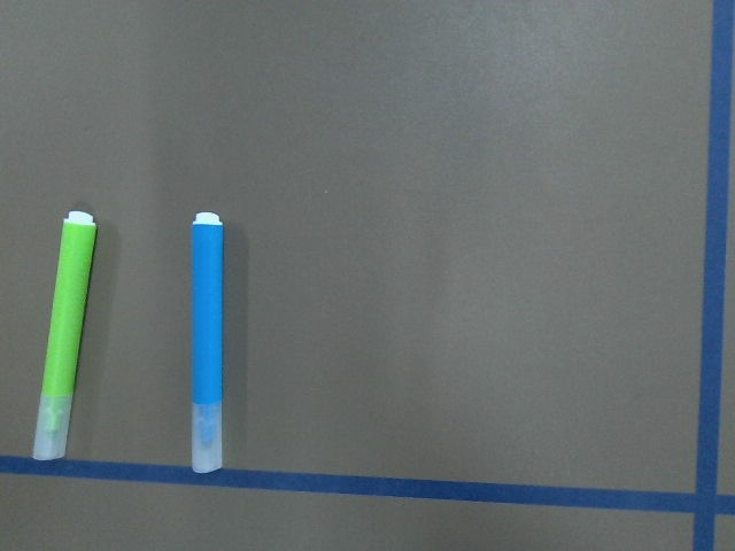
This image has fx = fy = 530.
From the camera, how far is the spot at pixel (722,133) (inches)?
About 10.2 in

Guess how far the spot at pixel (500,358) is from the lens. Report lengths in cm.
About 27.1 cm

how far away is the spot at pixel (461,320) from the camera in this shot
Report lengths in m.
About 0.273 m

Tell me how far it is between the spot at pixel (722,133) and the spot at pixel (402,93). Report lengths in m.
About 0.159 m

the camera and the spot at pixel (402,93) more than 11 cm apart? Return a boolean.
True

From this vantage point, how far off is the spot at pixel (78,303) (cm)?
About 28.1 cm

